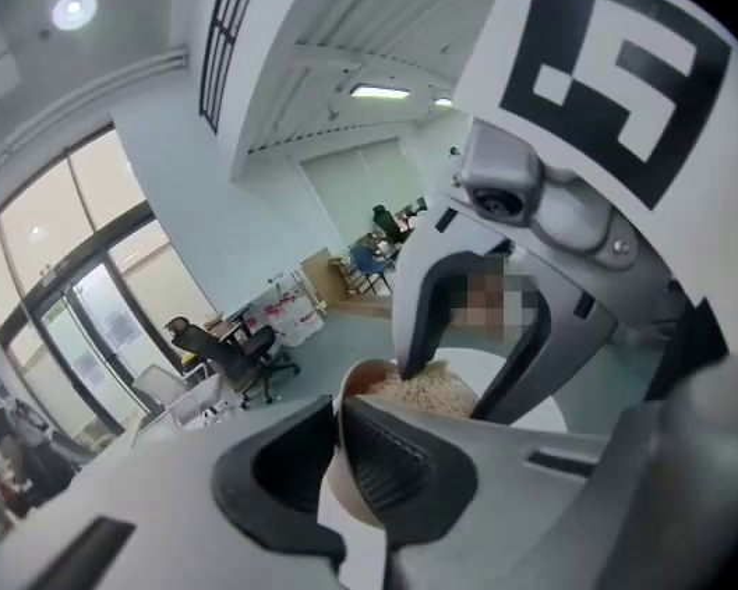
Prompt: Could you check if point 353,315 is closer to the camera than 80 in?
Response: No.

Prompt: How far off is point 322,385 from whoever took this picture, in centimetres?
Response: 157.7 cm.

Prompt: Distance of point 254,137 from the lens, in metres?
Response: 2.259 m.

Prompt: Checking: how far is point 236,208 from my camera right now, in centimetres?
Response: 253.0 cm.

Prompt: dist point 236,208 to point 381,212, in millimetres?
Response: 2842 mm.

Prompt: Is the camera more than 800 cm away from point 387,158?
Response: No.

